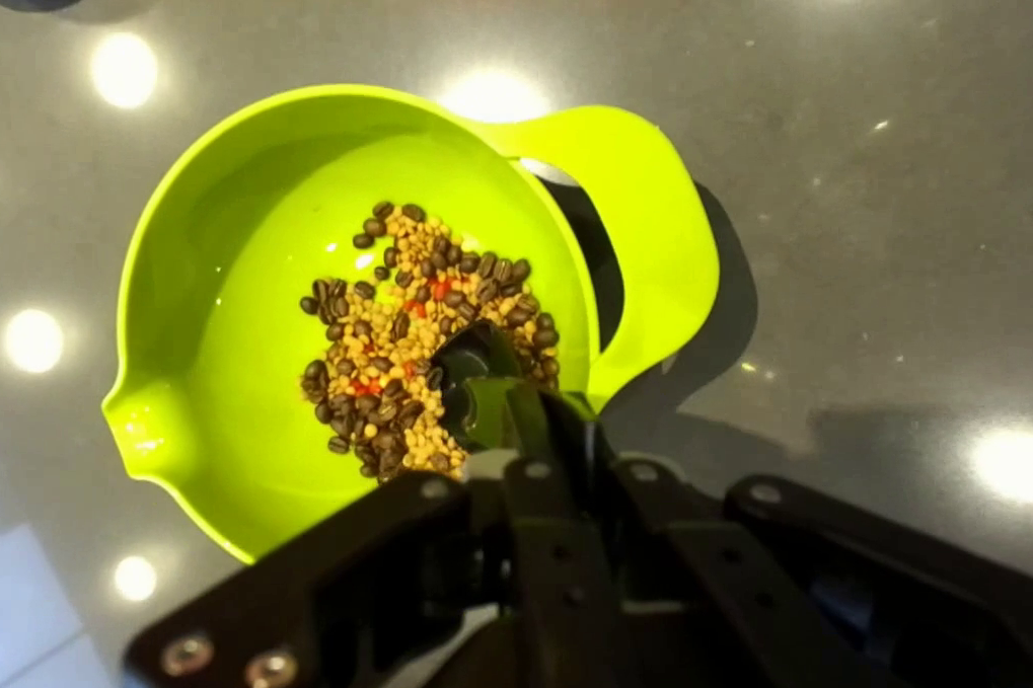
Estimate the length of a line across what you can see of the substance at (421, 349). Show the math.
Real size ≈ 12.1 cm
Opposite edges: (339, 453), (497, 255)
Size in the image = √((497 - 339)² + (453 - 255)²) = 253 px
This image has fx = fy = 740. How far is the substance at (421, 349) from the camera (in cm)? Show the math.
Distance = focal length · real size / size in the image = 740 · 12.1 / 253 = 35.4 cm
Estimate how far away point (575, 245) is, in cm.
24.3
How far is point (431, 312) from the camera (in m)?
0.33
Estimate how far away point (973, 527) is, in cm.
29.1
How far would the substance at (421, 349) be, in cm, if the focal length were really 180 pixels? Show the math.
Distance = focal length · real size / size in the image = 180 · 12.1 / 253 = 8.6 cm
